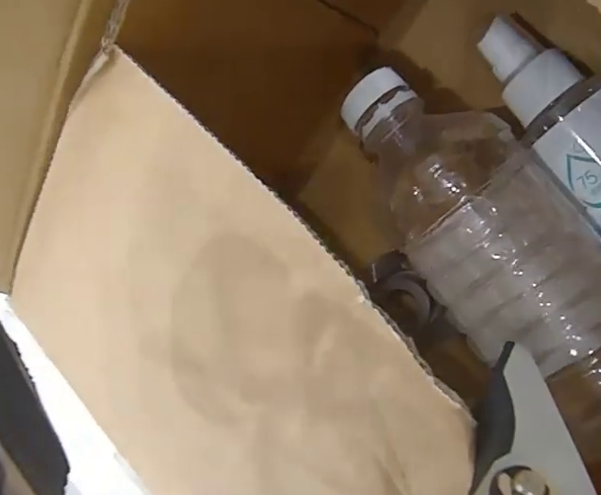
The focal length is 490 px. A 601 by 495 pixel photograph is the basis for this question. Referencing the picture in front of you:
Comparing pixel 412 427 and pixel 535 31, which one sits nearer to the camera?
pixel 412 427

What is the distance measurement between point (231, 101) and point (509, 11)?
124mm

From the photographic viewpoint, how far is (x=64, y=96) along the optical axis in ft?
0.57

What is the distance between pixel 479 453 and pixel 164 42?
0.18m

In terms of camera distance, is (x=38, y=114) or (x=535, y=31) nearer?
(x=38, y=114)

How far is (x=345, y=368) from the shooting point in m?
0.12

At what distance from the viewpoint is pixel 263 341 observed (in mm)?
138

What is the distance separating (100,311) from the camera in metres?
0.17

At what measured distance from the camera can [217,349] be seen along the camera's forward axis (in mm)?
145

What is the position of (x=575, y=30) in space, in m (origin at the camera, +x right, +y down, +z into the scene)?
(0.108, -0.085, 0.210)

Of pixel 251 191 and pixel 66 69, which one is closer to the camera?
pixel 251 191

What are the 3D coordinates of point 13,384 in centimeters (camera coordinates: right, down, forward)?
(-6.2, 2.9, 9.6)

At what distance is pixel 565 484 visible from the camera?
8.5 cm

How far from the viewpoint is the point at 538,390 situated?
0.340 feet

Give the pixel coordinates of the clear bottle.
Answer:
[525, 270]

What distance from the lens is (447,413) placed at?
0.11m

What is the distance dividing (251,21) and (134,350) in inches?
5.62

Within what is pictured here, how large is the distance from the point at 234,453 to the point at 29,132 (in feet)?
0.44
